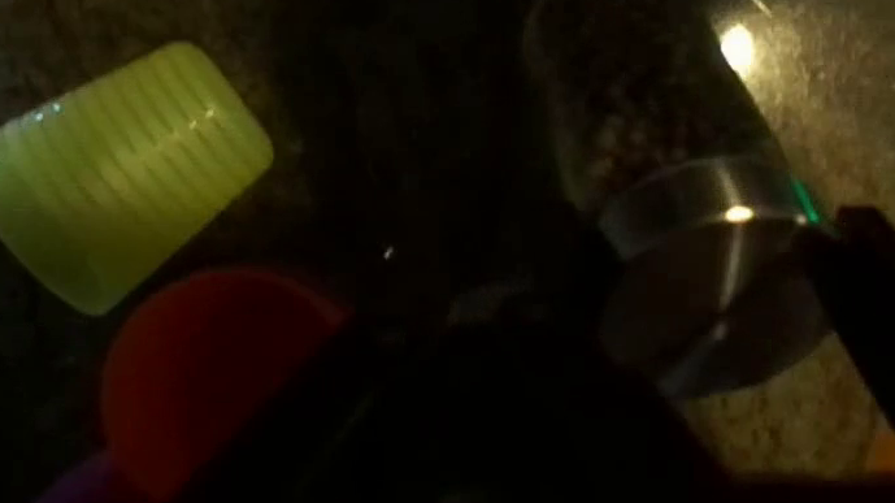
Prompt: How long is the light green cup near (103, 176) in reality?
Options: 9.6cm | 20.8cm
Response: 9.6cm

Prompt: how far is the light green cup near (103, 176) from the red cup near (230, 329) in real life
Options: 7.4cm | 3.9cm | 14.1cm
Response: 7.4cm

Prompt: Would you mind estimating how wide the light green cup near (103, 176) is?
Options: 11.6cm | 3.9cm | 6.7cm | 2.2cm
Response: 6.7cm

